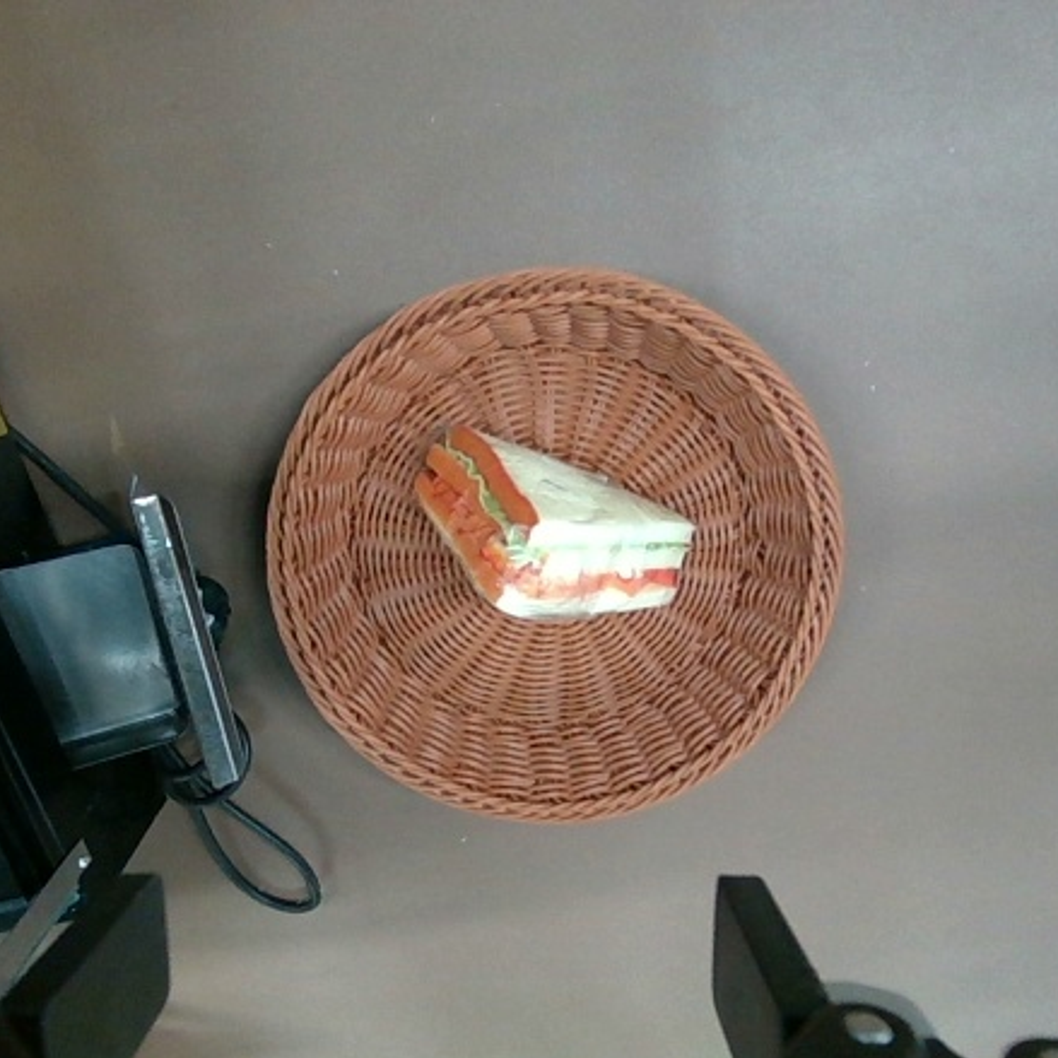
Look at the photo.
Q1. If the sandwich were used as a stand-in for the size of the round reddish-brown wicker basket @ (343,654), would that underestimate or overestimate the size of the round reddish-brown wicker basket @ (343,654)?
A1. Underestimate

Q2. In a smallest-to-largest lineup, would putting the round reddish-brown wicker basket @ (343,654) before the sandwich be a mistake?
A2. Yes

